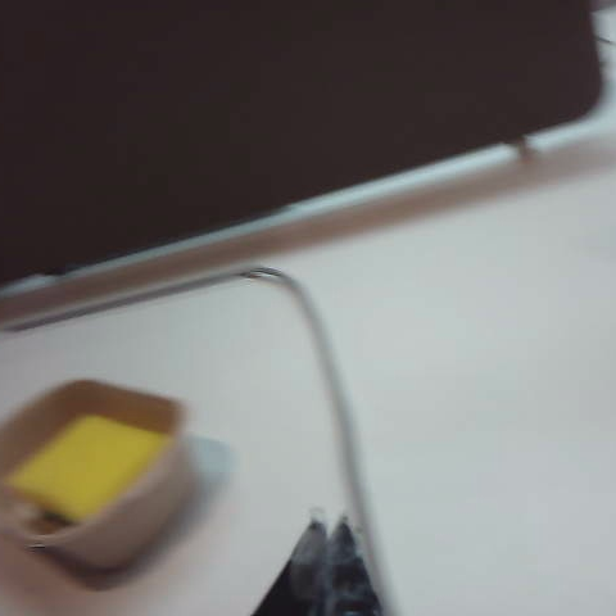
Question: How far are the fingers' ends from the sponge at pixel column 98, row 454?
Answer: ~13.3 inches

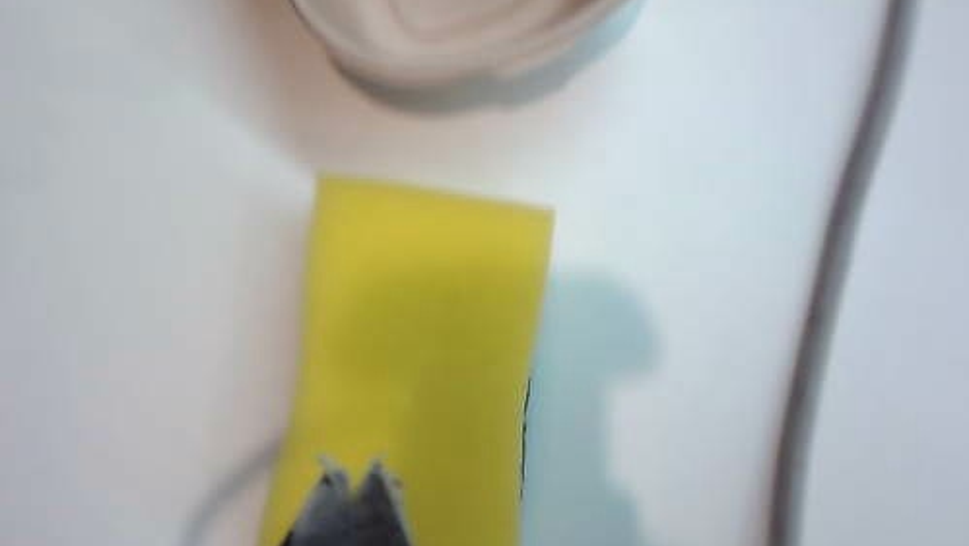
Question: How far are the fingers' ends from the sponge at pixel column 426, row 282?
Answer: ~5.9 inches

